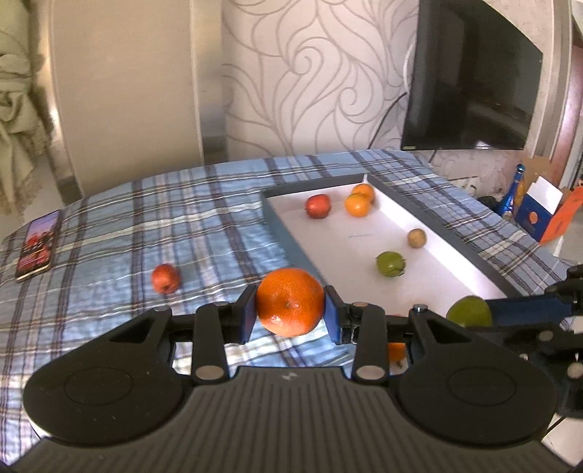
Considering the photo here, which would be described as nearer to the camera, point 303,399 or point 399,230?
point 303,399

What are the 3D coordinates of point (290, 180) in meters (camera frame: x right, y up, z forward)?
(0.000, 0.081, 0.456)

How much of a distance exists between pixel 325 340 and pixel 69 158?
56.5cm

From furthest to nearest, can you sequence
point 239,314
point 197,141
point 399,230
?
point 197,141 → point 399,230 → point 239,314

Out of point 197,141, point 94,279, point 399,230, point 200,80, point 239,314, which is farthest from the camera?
point 197,141

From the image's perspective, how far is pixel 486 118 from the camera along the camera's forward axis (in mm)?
727

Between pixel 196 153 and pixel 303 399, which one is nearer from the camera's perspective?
pixel 303 399

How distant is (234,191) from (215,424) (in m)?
0.395

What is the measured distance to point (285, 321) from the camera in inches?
5.09

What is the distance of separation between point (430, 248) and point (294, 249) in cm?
17.7

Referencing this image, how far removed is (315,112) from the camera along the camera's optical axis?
2.022ft

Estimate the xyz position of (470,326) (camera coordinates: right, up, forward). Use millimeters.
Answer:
(89, -49, 108)

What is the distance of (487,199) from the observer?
3.602 feet

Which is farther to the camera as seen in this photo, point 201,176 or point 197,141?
point 197,141

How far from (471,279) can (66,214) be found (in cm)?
60.9

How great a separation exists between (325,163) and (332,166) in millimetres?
15

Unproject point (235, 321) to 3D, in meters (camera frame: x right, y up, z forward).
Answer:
(-0.022, -0.037, 0.102)

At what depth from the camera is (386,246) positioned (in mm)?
322

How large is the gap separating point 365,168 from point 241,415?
1.688ft

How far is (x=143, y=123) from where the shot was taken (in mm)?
443

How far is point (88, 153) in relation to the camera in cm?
42.2

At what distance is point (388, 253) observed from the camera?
273 mm

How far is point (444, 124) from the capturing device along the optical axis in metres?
0.671
